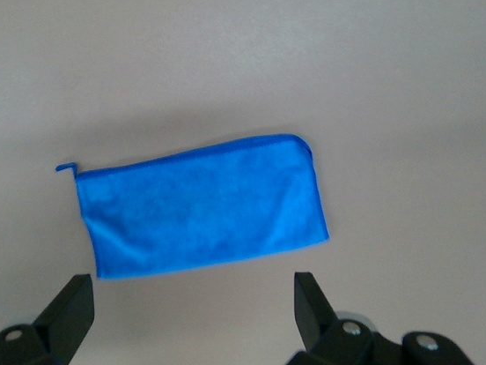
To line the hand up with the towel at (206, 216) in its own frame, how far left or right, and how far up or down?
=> 0.1 centimetres to the right and 4.6 centimetres down.
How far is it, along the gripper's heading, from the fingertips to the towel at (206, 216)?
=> 25.4 centimetres.
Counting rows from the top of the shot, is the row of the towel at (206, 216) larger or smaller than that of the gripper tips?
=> Smaller.
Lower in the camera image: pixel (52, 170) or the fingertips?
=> The fingertips.
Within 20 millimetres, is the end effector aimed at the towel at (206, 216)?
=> No.
